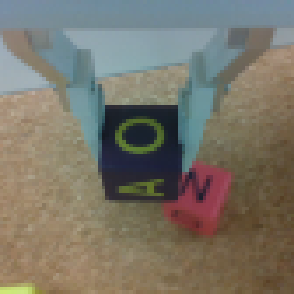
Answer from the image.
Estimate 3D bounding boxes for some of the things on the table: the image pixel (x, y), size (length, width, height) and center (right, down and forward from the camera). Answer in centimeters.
1. red letter cube: [201, 197]; [3.6, 3.4, 3.6]; [3.4, 3.4, 24.2] cm

